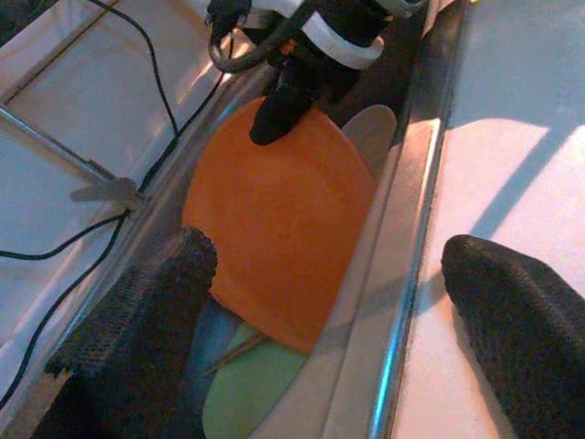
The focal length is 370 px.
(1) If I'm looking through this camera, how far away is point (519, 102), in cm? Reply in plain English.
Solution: The camera is separated from point (519, 102) by 14.2 cm.
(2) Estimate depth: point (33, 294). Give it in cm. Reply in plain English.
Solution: Point (33, 294) sits 43.7 cm from the camera.
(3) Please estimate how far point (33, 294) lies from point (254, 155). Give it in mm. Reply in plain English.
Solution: distance from point (33, 294) to point (254, 155) is roughly 332 mm
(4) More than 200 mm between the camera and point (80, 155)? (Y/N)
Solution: Y
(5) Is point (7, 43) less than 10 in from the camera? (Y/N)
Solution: N
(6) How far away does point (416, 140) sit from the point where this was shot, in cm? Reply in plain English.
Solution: Along the camera's viewing axis, point (416, 140) is 16.5 cm out.
